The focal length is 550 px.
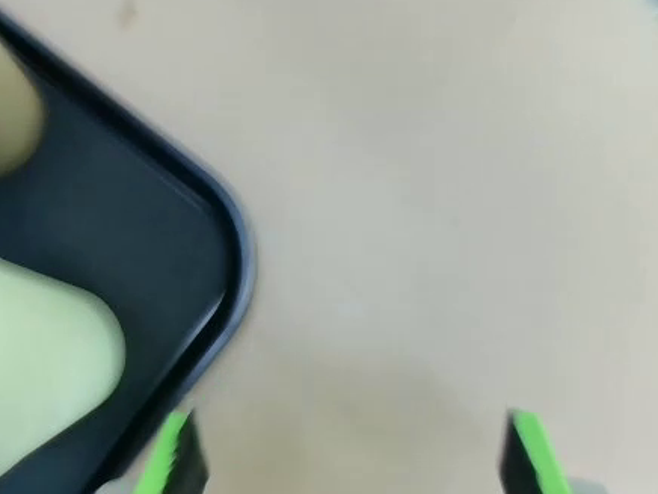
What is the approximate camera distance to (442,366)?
10.79 inches

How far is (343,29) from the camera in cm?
29.3

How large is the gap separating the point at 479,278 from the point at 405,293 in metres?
0.041

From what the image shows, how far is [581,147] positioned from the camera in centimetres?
29.6

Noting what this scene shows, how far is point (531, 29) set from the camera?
30.4 centimetres

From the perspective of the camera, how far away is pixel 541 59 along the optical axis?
0.302m

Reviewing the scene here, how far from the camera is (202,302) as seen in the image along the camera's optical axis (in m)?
0.264

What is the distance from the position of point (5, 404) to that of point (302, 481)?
178 millimetres

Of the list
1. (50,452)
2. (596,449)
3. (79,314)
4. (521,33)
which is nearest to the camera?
(79,314)

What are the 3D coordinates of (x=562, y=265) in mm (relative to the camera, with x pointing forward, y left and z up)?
(286, -129, -9)

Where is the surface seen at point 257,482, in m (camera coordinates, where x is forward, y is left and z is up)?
(0.259, 0.037, -0.119)

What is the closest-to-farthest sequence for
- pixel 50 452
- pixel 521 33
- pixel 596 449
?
1. pixel 50 452
2. pixel 596 449
3. pixel 521 33

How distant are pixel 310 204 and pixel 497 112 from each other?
11.9 cm

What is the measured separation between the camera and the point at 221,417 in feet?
0.860

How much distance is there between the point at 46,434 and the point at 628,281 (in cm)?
30.3

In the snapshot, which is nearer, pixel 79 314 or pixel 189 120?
pixel 79 314

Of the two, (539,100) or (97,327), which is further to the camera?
(539,100)

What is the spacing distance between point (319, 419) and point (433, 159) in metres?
0.148

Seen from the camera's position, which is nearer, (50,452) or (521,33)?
(50,452)

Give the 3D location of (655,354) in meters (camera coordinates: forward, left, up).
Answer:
(0.285, -0.196, -0.063)

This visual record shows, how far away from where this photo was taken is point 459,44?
0.298 metres

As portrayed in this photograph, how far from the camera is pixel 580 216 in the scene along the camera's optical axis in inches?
11.43

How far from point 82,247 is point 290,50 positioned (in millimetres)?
153
